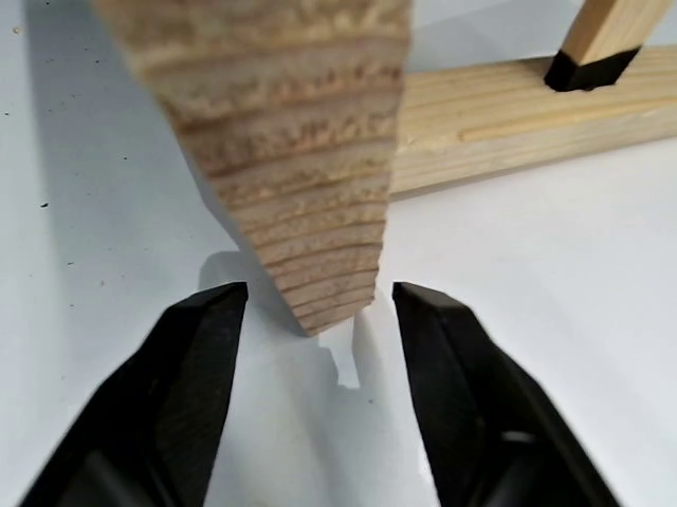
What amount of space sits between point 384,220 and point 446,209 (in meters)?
0.07

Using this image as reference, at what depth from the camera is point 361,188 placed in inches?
2.38

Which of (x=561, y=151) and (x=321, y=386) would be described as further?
(x=561, y=151)

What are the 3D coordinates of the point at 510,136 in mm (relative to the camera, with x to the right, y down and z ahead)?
(64, -48, 114)

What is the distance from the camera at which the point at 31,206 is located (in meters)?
0.13

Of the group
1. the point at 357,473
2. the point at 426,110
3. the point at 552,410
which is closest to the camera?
the point at 552,410

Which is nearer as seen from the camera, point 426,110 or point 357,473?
point 357,473

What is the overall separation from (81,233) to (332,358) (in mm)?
104

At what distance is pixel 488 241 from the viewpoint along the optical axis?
0.410 feet

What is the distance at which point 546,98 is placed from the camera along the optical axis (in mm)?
119

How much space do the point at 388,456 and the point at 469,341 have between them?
0.167 ft

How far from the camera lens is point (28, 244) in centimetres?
12.0

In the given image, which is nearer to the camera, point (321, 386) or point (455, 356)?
point (455, 356)

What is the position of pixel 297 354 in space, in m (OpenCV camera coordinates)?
(-0.011, 0.028, 0.107)

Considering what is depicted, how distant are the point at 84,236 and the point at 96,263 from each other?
1.4 cm

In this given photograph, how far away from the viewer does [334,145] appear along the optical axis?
0.174 ft

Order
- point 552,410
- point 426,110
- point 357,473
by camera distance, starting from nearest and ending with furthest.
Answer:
point 552,410 < point 357,473 < point 426,110

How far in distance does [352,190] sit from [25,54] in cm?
23.0

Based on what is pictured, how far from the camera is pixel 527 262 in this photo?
12.2 cm

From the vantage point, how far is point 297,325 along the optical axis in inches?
4.38

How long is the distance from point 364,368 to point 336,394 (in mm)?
12

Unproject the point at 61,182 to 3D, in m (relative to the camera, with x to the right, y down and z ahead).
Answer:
(-0.110, -0.037, 0.131)

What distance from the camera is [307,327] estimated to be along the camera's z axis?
104mm
